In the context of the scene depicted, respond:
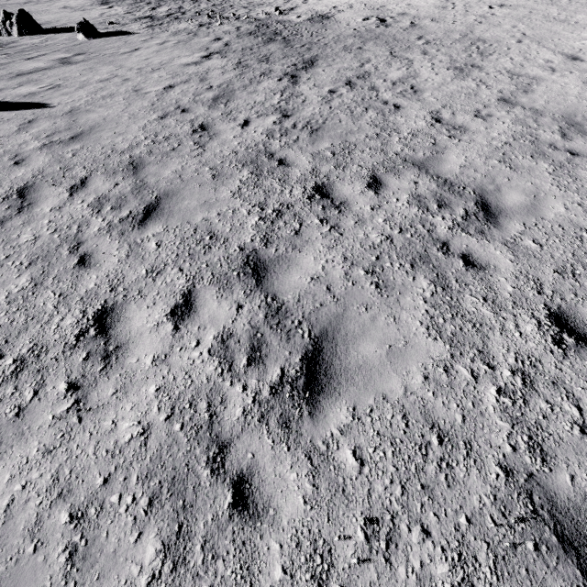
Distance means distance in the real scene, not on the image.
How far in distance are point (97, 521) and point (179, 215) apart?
426 cm

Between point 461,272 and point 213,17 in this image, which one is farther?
point 213,17

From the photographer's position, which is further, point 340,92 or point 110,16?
point 110,16

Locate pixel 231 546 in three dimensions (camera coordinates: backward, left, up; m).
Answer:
(-2.48, 0.52, -2.14)

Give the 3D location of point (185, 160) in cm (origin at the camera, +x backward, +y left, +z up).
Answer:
(-642, 236, 292)

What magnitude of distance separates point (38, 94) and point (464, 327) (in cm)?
1364

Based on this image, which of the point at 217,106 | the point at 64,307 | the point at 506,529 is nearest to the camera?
the point at 506,529

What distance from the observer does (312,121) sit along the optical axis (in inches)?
294

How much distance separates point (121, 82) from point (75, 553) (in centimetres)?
1269

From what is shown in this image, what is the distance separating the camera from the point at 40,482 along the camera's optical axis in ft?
9.11

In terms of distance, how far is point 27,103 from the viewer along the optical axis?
883cm

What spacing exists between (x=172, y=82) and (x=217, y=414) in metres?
11.2

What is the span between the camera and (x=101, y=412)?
315cm

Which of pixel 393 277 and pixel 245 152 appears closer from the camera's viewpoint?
pixel 393 277

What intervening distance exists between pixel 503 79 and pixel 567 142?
13.0ft

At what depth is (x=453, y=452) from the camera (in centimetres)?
283

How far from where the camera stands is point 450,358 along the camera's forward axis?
3.41 m

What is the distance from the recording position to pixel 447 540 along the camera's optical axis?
244 cm

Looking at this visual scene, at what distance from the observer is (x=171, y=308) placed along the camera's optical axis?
394cm

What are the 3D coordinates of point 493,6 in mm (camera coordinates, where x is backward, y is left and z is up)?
(-14367, -9810, 14030)

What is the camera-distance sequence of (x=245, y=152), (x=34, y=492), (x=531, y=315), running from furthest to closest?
(x=245, y=152) → (x=531, y=315) → (x=34, y=492)

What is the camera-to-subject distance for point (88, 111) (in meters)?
8.27

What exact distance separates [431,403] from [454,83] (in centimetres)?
972
